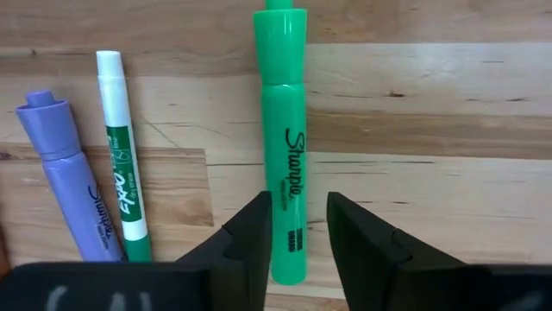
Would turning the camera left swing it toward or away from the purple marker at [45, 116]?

Toward.

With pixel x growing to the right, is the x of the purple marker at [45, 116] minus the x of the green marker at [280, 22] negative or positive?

Negative.

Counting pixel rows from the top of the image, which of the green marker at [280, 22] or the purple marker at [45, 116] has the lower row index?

The green marker.

